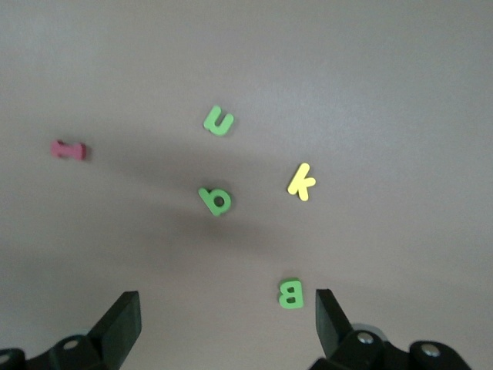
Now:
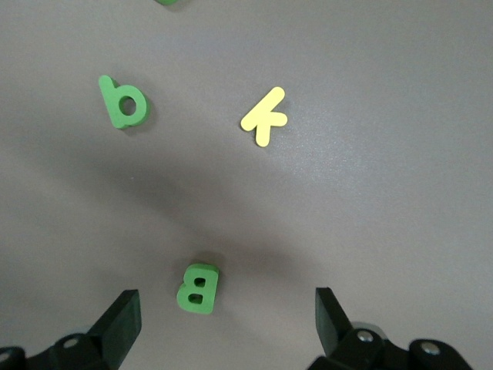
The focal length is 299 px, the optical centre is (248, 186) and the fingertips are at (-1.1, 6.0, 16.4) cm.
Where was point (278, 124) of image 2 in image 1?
[311, 185]
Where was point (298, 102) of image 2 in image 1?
[319, 167]
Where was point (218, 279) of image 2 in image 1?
[302, 285]
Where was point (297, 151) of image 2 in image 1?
[328, 199]
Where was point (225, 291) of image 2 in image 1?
[307, 291]
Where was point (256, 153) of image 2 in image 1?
[302, 206]
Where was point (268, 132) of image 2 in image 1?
[306, 191]
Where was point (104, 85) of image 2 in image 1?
[202, 194]
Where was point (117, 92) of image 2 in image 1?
[211, 195]
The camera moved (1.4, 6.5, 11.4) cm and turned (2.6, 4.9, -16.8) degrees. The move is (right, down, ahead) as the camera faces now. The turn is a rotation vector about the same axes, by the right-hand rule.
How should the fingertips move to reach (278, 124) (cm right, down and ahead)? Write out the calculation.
Same point in image 1: (311, 185)
Lens distortion: small
With the camera's turn undone = (311, 185) rotated by (-2.6, -4.9, 16.8) degrees = (281, 213)
Disparity in y = 213 − 124 = 89 px
Pixels from centre = 213 − 186 = 27 px
Depth = (focal length × move down − pixels from centre × move ahead) / disparity = (299 × 6.5 − 27 × 11.4) / 89 = (1943.5 − 307.8) / 89 = 1635.7 / 89 = 18.4 cm
Right of the camera = (x − centre x) × depth / focal length = (278 − 248) × 18.4 / 299 = 1.8 cm
Down from the camera = (y − centre y) × depth / focal length = (124 − 186) × 18.4 / 299 = -3.8 cm
Offset = (right, down, depth) − fingertips = (1.8, -3.8, 18.4) − (-1.1, 6.0, 16.4) = (2.9, -9.8, 2.0) cm
Would the fingertips close on that exact spot? no
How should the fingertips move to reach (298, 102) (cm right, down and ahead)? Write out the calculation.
Same point in image 1: (319, 167)
Lens distortion: small
With the camera's turn undone = (319, 167) rotated by (-2.6, -4.9, 16.8) degrees = (293, 198)
Disparity in y = 198 − 102 = 96 px
Pixels from centre = 198 − 186 = 12 px
Depth = (focal length × move down − pixels from centre × move ahead) / disparity = (299 × 6.5 − 12 × 11.4) / 96 = (1943.5 − 136.8) / 96 = 1806.7 / 96 = 18.8 cm
Right of the camera = (x − centre x) × depth / focal length = (298 − 248) × 18.8 / 299 = 3.1 cm
Down from the camera = (y − centre y) × depth / focal length = (102 − 186) × 18.8 / 299 = -5.3 cm
Offset = (right, down, depth) − fingertips = (3.1, -5.3, 18.8) − (-1.1, 6.0, 16.4) = (4.2, -11.3, 2.4) cm
Would the fingertips close on that exact spot? no
